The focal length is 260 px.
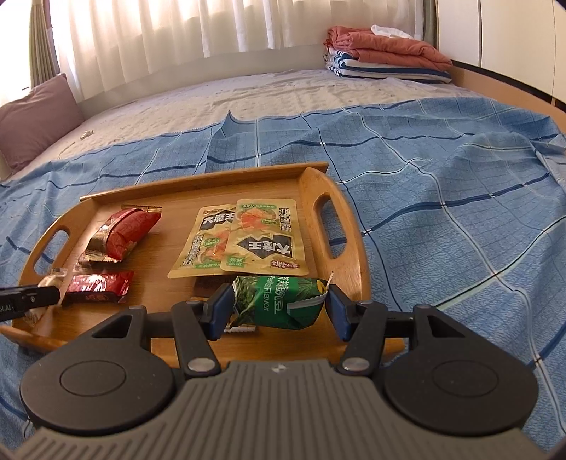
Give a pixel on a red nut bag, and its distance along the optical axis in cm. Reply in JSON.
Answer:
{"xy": [127, 230], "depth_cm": 23.3}

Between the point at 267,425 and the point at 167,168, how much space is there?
1.406 ft

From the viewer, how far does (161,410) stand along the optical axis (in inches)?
1.57

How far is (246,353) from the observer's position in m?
0.16

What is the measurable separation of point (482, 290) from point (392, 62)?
105.8 cm

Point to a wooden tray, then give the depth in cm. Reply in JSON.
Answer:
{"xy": [350, 244], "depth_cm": 19.6}

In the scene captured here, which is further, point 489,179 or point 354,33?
point 354,33

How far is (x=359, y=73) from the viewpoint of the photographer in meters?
0.93

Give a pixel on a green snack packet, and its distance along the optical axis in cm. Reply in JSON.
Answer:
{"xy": [279, 303], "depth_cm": 12.6}

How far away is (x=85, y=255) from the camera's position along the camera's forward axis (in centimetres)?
23.4

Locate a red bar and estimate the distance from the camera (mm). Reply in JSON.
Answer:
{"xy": [99, 287], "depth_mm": 191}

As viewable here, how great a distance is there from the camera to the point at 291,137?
1.421ft

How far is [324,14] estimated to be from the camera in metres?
1.07

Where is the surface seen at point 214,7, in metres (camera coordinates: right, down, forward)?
(-0.338, -1.124, 0.982)

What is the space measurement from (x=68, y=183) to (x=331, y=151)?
0.54 m

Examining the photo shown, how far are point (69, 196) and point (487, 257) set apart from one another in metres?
0.64

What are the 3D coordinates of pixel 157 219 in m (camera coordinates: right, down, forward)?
(-0.135, -0.007, 0.271)

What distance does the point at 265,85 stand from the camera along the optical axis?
0.95 m

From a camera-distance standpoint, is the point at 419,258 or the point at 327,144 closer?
the point at 419,258

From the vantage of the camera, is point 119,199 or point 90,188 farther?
point 90,188

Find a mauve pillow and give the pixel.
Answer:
(35, 117)

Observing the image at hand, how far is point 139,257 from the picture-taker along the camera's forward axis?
0.24 m
